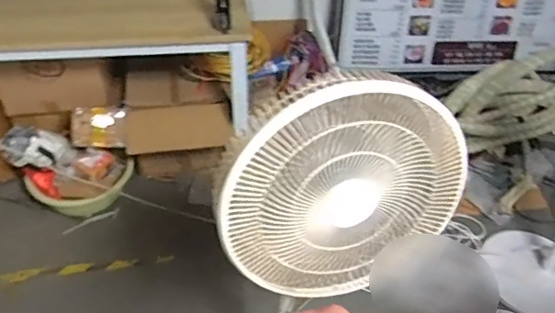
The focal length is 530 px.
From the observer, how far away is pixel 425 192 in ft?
2.745

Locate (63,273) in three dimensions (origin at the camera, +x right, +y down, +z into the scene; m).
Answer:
(-0.728, 0.393, 1.831)

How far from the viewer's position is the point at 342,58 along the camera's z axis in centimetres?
243.1

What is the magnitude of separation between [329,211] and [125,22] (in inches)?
51.65

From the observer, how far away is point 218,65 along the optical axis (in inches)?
85.01

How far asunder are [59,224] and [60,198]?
0.820 feet

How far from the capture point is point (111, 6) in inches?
76.37

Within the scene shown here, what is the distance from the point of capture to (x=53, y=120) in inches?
81.87

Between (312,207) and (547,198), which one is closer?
(312,207)

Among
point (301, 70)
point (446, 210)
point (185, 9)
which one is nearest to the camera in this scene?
point (446, 210)

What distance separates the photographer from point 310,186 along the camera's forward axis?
794 mm

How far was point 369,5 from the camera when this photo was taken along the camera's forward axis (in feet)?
7.654

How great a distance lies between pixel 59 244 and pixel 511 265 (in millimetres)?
1706

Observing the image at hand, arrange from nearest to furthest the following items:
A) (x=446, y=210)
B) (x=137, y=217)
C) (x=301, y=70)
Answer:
(x=446, y=210) → (x=137, y=217) → (x=301, y=70)

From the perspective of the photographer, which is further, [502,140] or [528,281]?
[502,140]

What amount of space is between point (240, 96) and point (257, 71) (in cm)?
46.1

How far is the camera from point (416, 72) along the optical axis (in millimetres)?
2532

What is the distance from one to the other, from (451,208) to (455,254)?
1107mm

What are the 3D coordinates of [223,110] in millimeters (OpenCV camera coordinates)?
(-207, -175, 1989)

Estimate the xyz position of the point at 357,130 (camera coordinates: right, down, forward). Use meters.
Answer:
(0.121, -0.039, 0.792)

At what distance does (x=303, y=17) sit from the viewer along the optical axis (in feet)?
8.233

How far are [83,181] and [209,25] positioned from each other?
69.8cm

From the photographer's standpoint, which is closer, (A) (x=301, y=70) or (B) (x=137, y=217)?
(B) (x=137, y=217)
